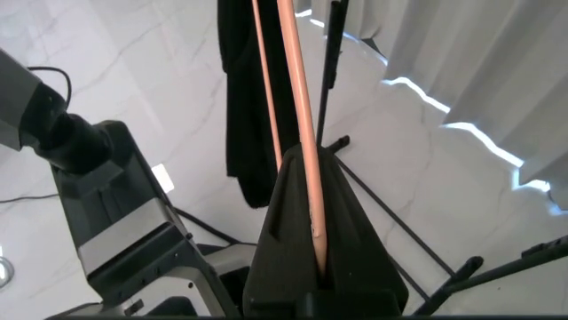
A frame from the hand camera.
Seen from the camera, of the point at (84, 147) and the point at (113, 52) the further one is the point at (113, 52).
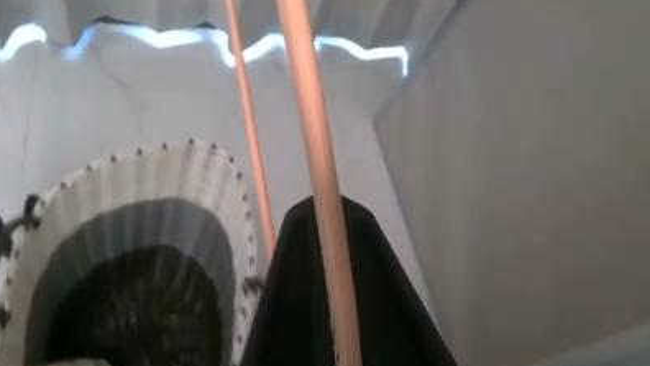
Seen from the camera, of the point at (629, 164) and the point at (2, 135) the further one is the point at (2, 135).
